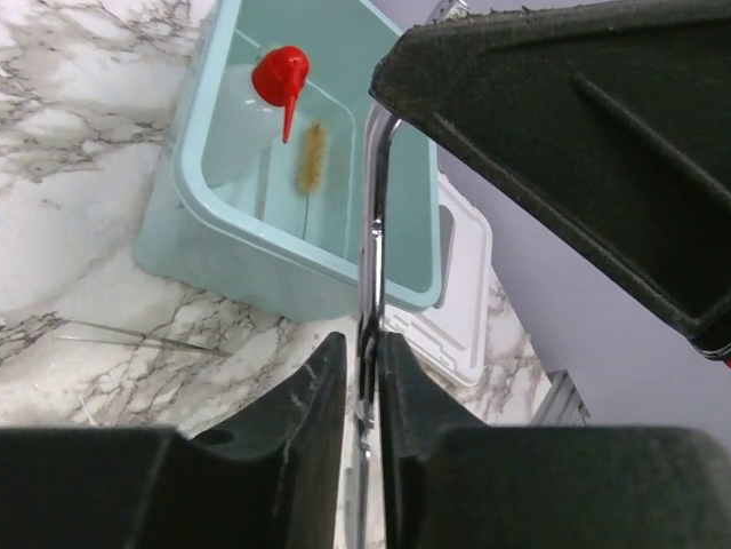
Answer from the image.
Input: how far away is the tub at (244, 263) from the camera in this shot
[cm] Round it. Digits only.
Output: 34
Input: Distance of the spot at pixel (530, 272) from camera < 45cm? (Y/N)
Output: N
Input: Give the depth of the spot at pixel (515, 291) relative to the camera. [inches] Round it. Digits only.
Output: 31
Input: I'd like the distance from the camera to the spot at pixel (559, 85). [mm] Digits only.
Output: 88
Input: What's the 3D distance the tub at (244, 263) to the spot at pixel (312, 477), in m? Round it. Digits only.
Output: 0.28
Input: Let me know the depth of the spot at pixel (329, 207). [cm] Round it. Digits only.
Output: 52
